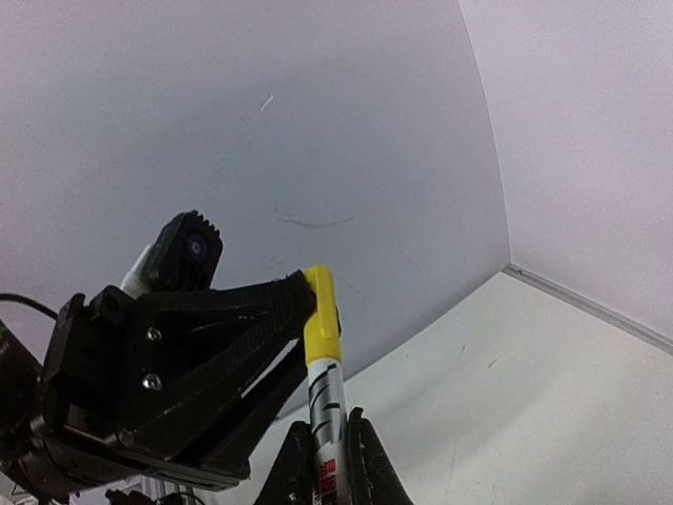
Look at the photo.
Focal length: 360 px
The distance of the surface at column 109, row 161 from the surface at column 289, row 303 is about 39.8 centimeters.
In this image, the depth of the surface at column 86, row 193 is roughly 38.4 centimeters.
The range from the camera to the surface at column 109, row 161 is 38.6 centimeters.
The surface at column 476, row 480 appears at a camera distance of 36.7 centimeters.
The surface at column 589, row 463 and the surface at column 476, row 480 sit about 14.7 centimeters from each other.
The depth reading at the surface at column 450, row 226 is 63.5 centimeters.
